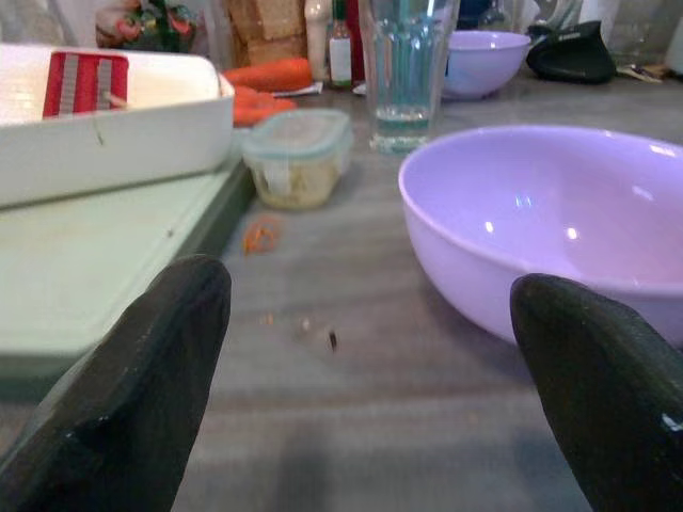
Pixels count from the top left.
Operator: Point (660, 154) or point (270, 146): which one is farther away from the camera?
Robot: Point (270, 146).
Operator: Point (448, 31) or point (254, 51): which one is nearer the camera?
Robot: Point (448, 31).
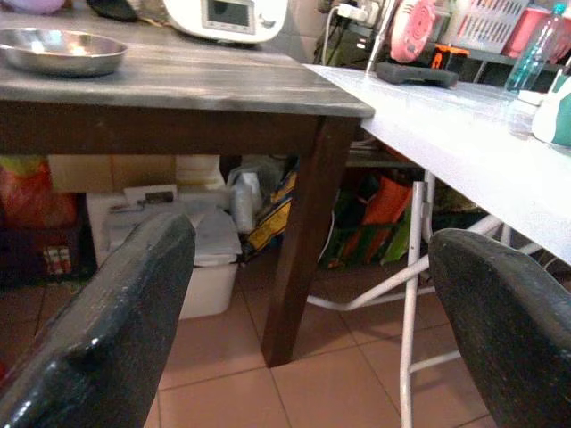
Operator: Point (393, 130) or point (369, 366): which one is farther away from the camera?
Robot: Point (369, 366).
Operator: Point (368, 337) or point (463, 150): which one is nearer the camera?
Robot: Point (463, 150).
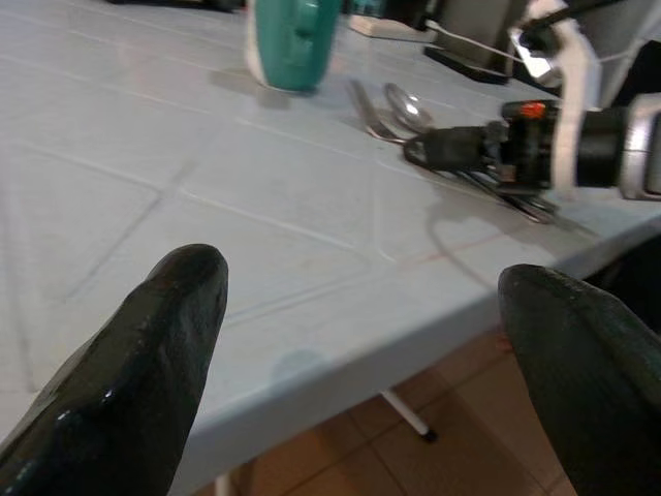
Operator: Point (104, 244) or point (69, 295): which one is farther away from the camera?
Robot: Point (104, 244).
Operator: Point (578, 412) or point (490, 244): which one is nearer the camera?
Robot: Point (578, 412).
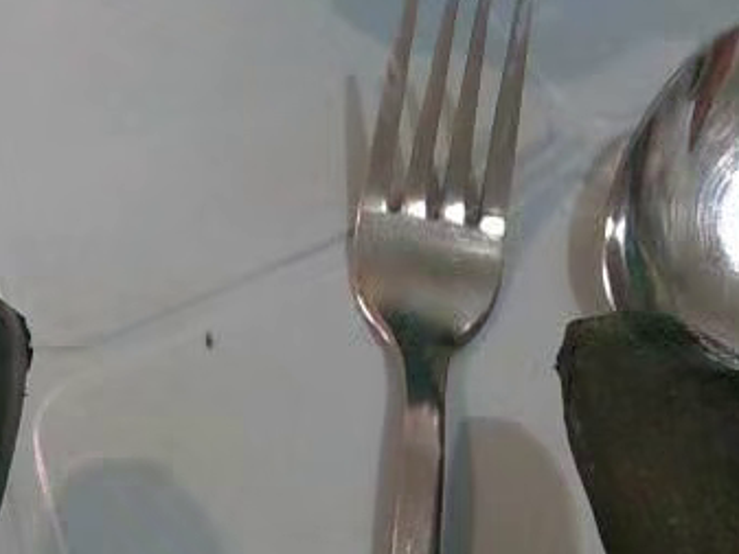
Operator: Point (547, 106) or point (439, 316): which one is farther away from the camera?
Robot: Point (547, 106).
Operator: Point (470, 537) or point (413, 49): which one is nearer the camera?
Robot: Point (470, 537).
